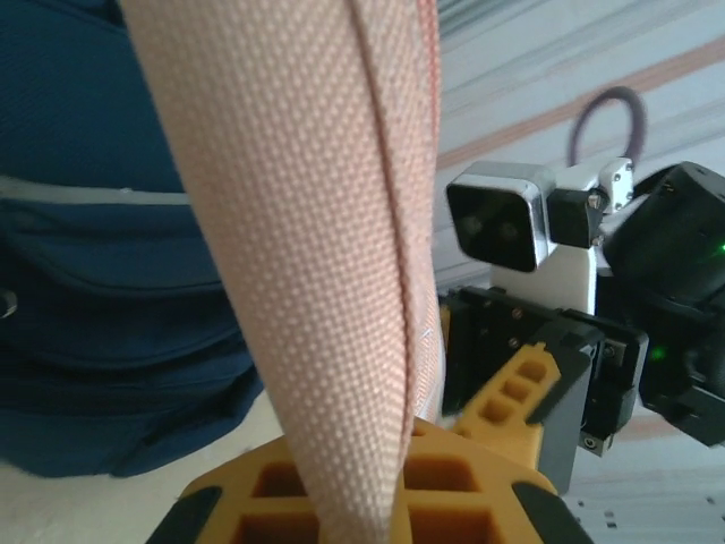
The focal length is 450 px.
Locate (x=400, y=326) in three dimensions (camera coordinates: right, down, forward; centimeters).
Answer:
(0.6, 0.8, 6.3)

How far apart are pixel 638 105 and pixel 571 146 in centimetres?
10.8

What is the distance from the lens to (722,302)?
211 mm

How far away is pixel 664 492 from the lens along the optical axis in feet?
2.215

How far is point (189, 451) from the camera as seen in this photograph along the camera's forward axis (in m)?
0.235

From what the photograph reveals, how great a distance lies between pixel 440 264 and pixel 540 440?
71.1cm

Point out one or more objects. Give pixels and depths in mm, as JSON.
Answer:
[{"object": "pencil case", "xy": [329, 227], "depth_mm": 55}]

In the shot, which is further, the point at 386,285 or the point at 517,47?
the point at 517,47

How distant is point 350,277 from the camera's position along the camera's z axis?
0.187 ft

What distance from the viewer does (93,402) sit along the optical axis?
185 millimetres

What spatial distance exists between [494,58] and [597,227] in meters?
0.721

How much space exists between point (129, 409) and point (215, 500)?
0.532 feet

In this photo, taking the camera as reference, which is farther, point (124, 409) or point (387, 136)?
point (124, 409)

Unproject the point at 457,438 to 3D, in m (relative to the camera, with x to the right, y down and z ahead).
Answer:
(0.017, 0.029, 0.077)

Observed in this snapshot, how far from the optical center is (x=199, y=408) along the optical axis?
239 millimetres

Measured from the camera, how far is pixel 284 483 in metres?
0.072

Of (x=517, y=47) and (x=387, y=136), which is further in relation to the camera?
(x=517, y=47)

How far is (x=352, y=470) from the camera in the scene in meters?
0.062
